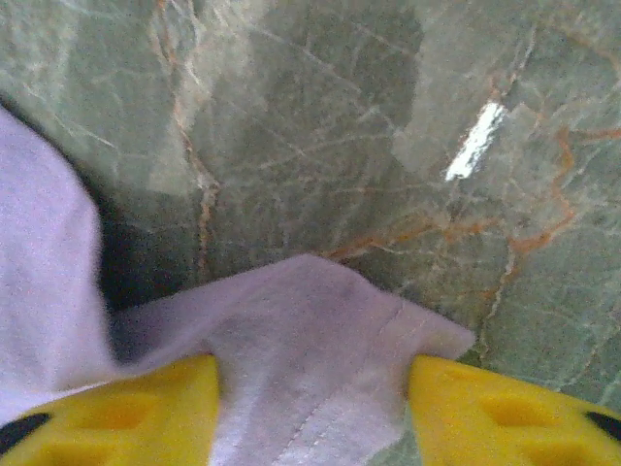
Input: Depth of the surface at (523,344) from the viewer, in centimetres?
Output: Roughly 8.7 centimetres.
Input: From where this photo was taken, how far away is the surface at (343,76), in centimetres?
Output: 6.7 centimetres or so.
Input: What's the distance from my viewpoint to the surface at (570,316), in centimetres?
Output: About 8.4 centimetres from the camera.
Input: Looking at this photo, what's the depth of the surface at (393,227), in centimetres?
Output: That's 7.7 centimetres.
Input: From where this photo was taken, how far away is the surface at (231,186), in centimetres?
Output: Close to 7.5 centimetres.
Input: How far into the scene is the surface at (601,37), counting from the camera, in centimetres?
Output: That's 6.4 centimetres.
